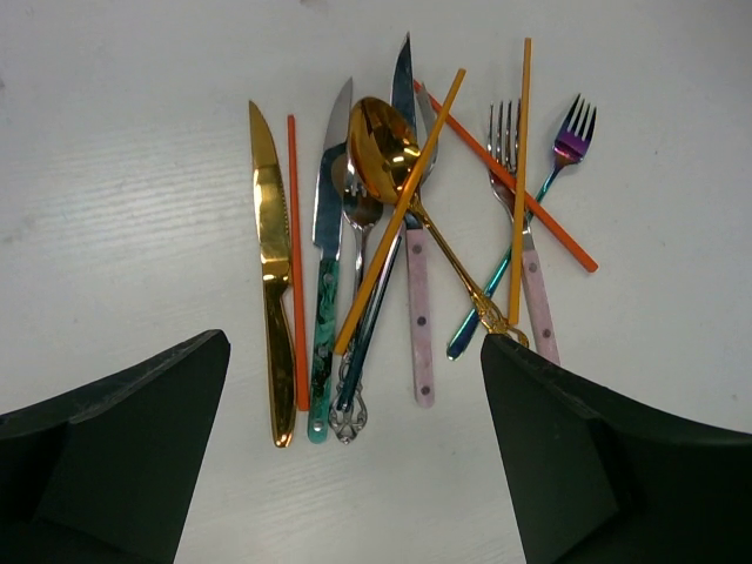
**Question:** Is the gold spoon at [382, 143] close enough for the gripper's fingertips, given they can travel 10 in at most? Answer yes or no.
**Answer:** Yes

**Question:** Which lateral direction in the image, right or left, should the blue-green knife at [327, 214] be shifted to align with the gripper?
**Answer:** Right

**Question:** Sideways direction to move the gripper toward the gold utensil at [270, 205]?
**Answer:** Left

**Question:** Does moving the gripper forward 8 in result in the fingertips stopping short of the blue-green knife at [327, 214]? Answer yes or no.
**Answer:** No

